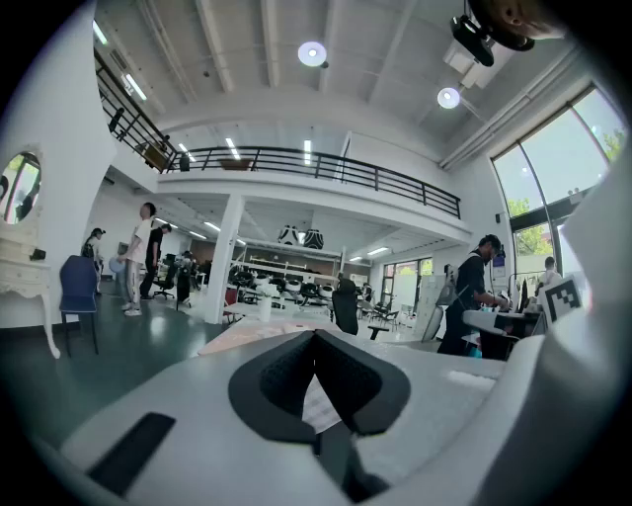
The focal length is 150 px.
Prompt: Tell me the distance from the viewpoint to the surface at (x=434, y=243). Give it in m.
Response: ~3.736 meters.

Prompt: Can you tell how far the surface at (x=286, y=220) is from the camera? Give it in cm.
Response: ~419.1 centimeters.

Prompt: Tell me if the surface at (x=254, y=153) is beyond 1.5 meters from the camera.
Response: Yes.

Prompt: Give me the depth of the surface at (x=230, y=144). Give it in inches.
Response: ~190.9 inches.

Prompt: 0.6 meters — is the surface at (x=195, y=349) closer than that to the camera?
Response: No.

